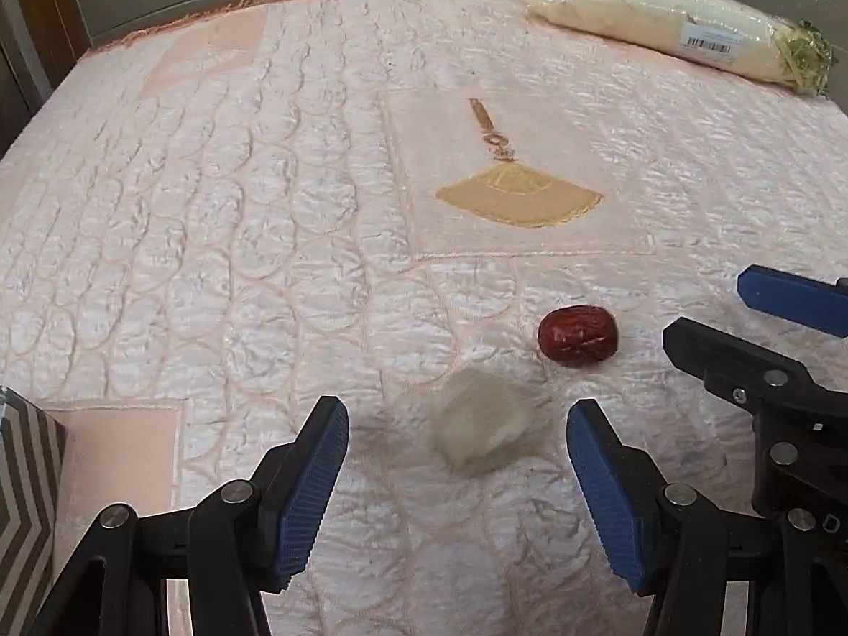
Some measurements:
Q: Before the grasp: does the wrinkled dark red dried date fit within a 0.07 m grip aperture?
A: yes
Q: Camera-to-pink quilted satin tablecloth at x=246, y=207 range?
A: 0.186 m
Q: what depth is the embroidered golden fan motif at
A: 0.197 m
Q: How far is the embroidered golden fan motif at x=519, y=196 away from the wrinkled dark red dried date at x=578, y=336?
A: 0.083 m
